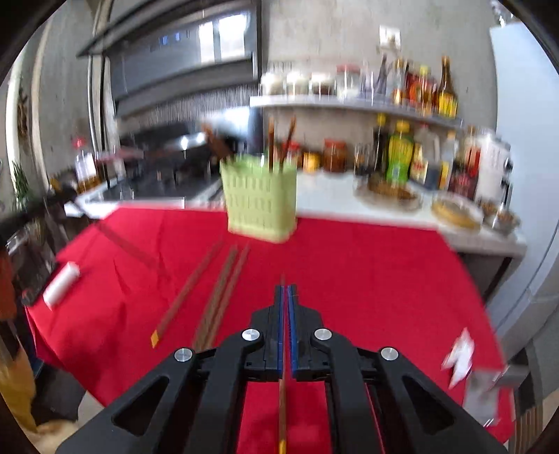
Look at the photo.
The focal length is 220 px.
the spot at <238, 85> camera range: 0.708 m
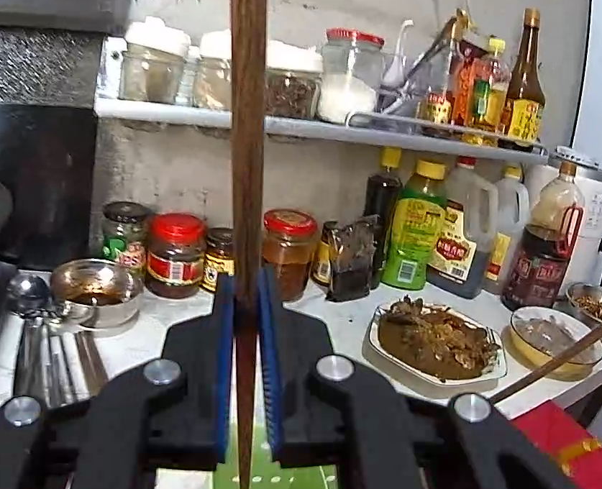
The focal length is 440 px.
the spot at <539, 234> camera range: 0.757 m
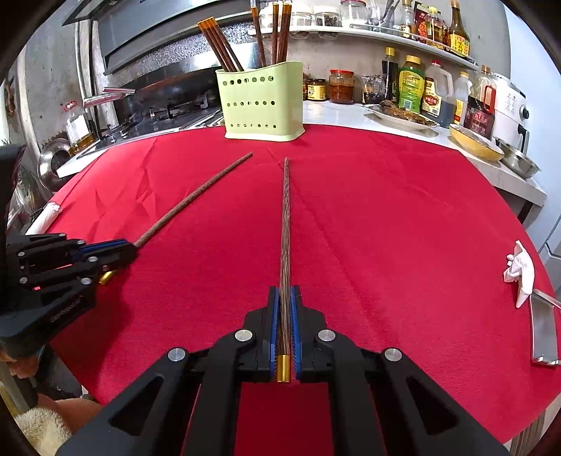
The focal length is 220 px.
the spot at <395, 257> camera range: 0.151 m
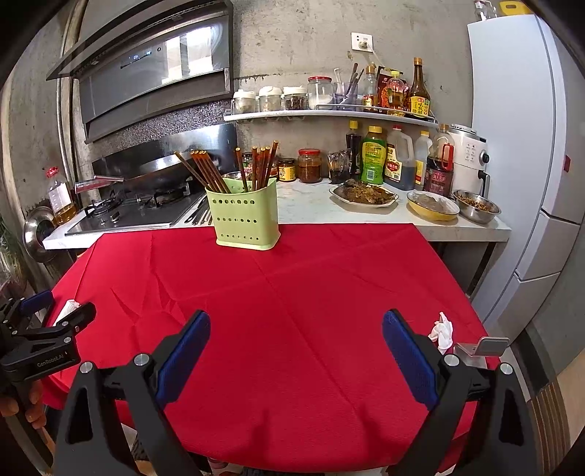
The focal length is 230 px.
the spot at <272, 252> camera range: 0.468 m
